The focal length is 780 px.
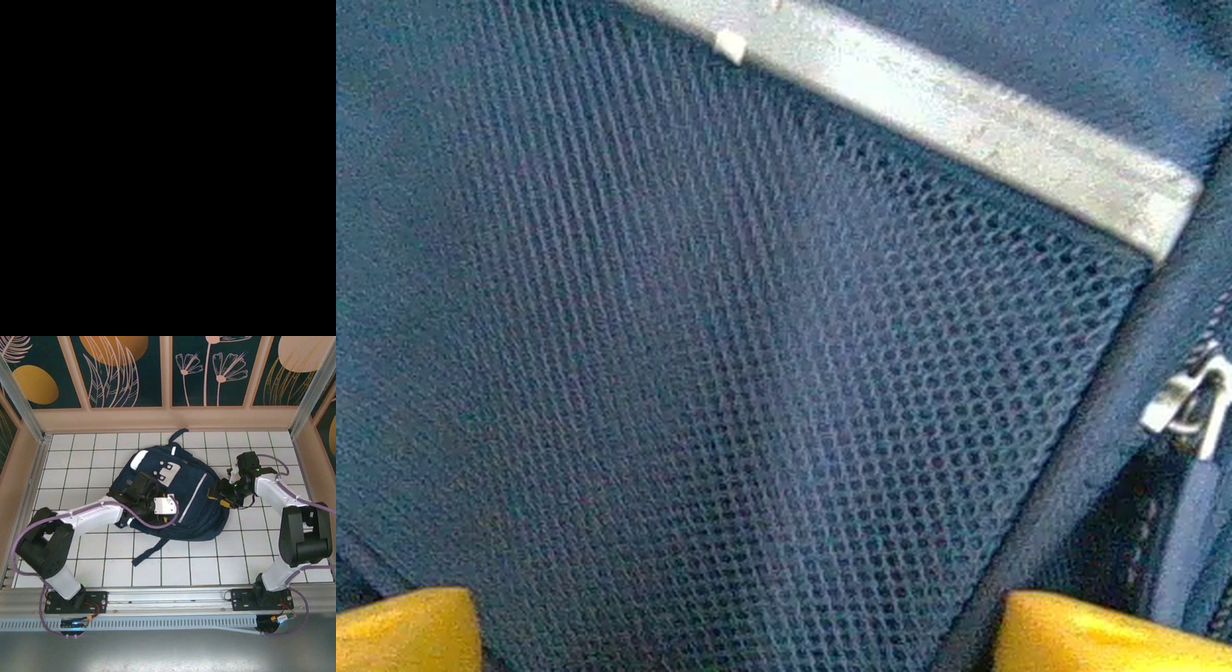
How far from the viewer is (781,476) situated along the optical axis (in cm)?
11.1

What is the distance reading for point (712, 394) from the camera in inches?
4.56

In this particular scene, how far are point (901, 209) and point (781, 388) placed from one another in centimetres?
3.1

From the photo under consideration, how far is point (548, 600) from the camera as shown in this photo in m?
0.119

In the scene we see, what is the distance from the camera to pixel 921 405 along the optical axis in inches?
4.23

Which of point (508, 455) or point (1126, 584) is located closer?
point (1126, 584)

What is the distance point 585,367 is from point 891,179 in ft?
0.183

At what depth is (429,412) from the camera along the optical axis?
0.131m

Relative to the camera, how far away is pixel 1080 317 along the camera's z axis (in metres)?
0.104

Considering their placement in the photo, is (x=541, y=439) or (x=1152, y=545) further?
(x=541, y=439)

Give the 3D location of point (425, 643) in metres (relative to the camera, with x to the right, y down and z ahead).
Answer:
(-0.037, 0.032, 0.076)

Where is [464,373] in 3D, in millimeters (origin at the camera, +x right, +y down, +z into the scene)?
(-55, 7, 130)

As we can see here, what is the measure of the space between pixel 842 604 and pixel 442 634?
0.171 feet

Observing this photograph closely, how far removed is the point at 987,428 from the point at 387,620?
75 mm

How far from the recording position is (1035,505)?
102 millimetres

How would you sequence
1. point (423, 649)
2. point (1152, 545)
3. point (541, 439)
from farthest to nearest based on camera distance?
1. point (541, 439)
2. point (1152, 545)
3. point (423, 649)

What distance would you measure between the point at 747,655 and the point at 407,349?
0.080 m

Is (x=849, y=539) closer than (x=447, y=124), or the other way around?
(x=849, y=539)

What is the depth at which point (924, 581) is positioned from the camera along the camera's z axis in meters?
0.104

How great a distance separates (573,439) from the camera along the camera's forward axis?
0.122m

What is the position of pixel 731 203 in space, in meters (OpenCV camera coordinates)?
(-0.008, -0.020, 0.119)

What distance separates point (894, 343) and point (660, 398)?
0.036m

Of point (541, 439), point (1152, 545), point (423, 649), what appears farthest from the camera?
point (541, 439)
